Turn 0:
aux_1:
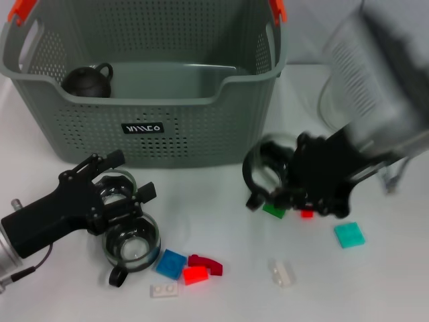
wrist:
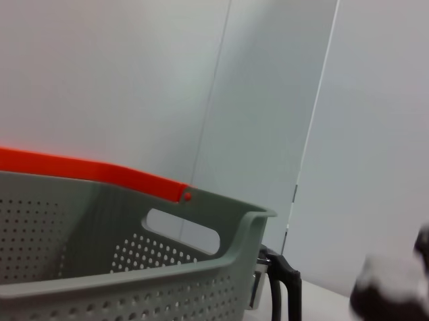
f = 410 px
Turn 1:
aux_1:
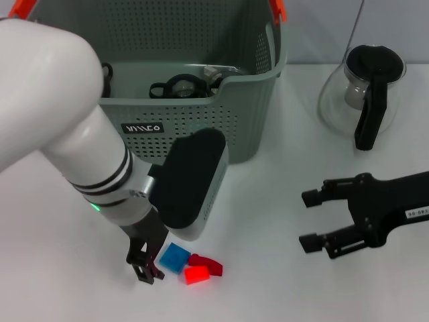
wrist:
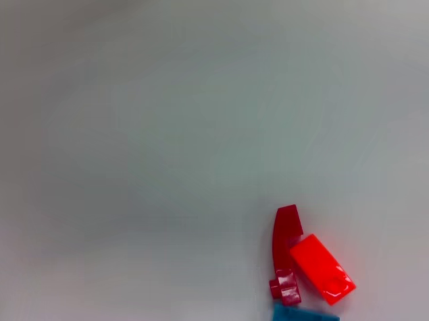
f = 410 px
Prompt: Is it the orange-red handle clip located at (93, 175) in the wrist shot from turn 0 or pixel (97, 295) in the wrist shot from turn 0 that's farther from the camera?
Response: The orange-red handle clip located at (93, 175) in the wrist shot from turn 0 sits farther back.

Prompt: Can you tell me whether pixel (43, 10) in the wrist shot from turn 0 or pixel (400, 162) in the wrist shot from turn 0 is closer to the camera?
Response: The nearer one is pixel (43, 10) in the wrist shot from turn 0.

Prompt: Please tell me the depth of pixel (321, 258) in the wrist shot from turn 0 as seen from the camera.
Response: Roughly 91.5 cm.

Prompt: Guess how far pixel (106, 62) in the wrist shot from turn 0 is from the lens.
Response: Maybe 49.0 cm.

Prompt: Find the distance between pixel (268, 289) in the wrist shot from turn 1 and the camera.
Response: Estimated at 21.7 cm.

